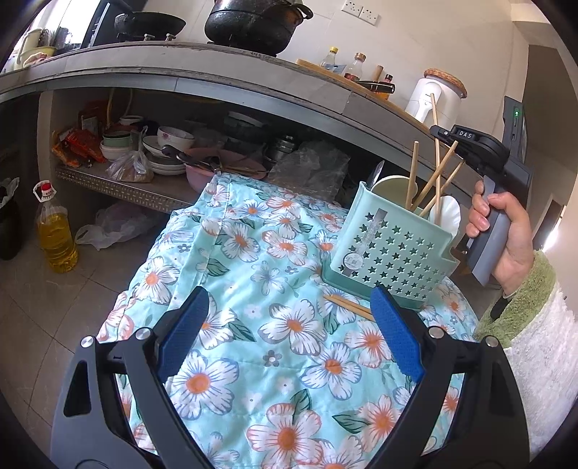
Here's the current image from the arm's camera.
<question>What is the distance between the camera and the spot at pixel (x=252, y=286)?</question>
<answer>approx. 24.3 cm</answer>
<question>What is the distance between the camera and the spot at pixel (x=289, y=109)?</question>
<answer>approx. 42.4 cm</answer>
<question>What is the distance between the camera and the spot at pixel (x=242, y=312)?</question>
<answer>approx. 21.5 cm</answer>
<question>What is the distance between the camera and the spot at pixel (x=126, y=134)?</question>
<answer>approx. 57.4 cm</answer>
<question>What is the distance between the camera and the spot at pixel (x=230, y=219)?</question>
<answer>approx. 30.5 cm</answer>
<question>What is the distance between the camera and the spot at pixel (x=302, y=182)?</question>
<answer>approx. 65.3 cm</answer>
